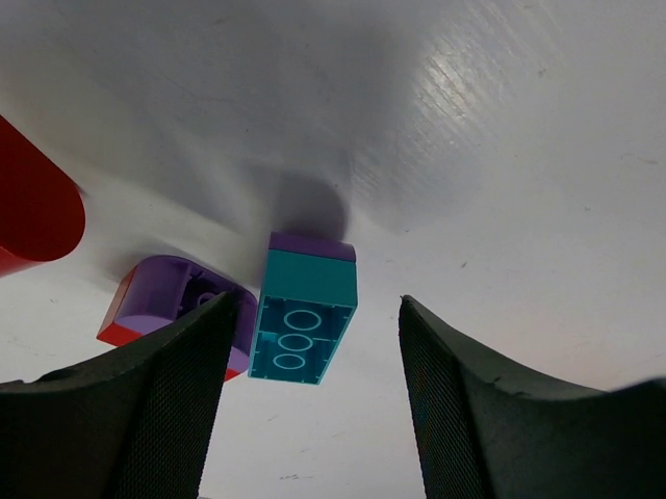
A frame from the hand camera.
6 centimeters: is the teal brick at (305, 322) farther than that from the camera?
Yes
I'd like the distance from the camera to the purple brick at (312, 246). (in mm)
149 millimeters
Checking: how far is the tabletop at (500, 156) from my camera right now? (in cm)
13.9 centimeters
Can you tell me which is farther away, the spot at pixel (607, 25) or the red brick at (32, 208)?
The red brick at (32, 208)
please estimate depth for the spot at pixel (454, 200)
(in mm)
154 millimeters
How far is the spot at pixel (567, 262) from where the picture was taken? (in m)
0.181 meters
